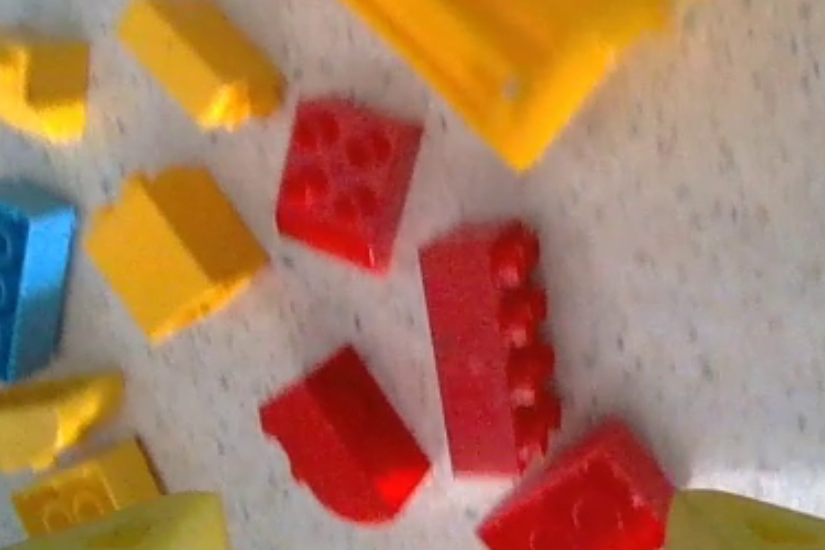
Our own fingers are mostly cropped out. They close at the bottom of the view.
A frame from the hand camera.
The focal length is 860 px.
Q1. How far forward until the jaws are level with the red lego located at (577, 524) (inches)? Answer in JSON.
A1. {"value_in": 4}

Q2. does the tool need to go right to center on the red lego located at (577, 524)
Answer in JSON.
A2. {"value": true}

